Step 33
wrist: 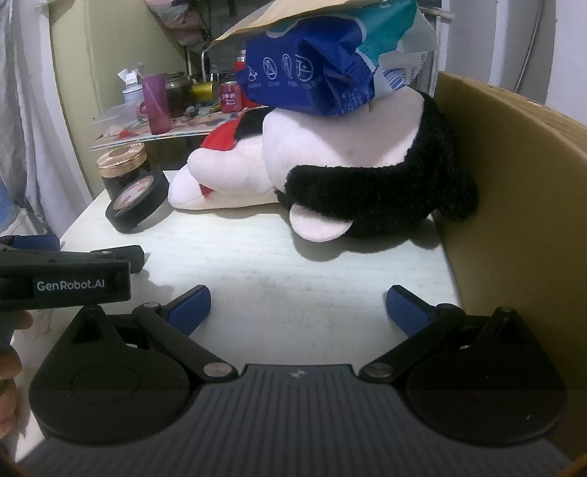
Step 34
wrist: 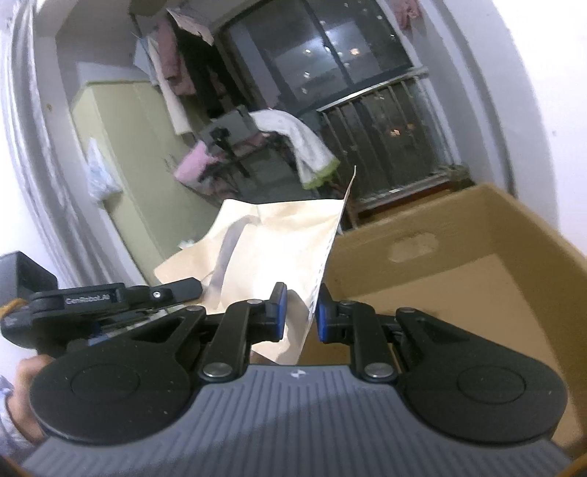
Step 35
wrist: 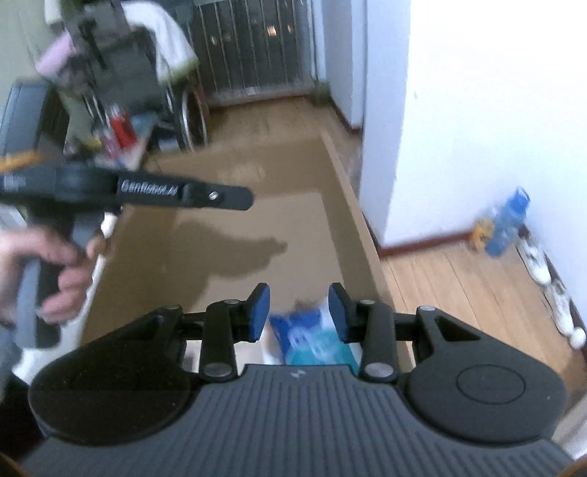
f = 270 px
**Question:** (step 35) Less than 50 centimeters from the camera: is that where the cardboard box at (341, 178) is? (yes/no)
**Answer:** Yes

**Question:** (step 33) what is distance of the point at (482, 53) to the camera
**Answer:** 108.0 centimeters

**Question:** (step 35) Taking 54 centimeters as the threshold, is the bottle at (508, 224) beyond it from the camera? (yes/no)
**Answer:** Yes

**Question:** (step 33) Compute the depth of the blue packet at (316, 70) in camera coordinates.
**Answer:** 10.2 centimeters

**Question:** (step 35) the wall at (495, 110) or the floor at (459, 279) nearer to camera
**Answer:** The wall

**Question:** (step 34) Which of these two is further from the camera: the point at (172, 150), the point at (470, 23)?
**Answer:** The point at (172, 150)

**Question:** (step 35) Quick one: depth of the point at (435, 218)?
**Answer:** 91.3 centimeters

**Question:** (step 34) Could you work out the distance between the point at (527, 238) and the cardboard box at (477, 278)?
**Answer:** 12.1 centimeters

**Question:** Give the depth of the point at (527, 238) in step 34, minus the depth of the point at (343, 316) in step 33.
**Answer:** 7.5 centimeters

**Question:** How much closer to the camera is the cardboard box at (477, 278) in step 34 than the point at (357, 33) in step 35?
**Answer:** 95.5 centimeters

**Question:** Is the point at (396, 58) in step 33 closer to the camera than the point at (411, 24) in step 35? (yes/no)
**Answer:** Yes

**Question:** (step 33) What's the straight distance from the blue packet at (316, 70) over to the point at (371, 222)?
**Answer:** 7.7 centimeters

